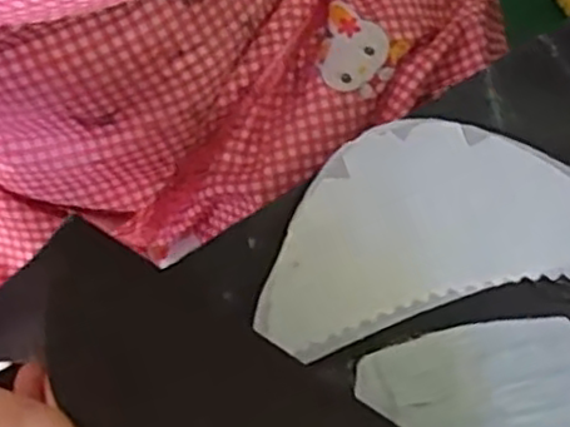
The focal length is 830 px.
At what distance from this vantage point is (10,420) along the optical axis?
0.230 metres

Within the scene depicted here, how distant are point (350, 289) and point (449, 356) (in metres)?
0.045

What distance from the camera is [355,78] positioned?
0.416 m

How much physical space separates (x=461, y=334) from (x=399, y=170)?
7.0 cm

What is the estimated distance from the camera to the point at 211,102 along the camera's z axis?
1.395 ft

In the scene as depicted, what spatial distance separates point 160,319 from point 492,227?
0.132 meters

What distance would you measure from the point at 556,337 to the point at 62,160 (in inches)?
10.44

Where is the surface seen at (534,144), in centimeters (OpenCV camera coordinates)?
(10.1, -2.8, 33.3)

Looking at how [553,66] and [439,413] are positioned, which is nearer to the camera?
[439,413]

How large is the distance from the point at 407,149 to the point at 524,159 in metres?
0.047

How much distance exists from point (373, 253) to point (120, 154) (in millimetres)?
171

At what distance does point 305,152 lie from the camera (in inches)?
16.29

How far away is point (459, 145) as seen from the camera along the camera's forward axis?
335 millimetres

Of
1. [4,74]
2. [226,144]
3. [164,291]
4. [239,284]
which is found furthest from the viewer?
[226,144]

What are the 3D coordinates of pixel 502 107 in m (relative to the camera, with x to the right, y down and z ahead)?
(0.091, -0.044, 0.342)

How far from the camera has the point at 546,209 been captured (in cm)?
32.1

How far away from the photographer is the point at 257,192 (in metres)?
0.415

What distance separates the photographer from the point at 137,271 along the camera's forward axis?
0.968ft

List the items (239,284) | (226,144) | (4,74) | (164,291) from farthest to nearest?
(226,144)
(4,74)
(239,284)
(164,291)

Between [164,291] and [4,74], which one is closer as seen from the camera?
[164,291]

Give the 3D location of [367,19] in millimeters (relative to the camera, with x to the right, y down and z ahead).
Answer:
(42, -99, 424)

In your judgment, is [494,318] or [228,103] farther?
[228,103]

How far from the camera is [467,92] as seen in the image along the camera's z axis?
34.7 centimetres
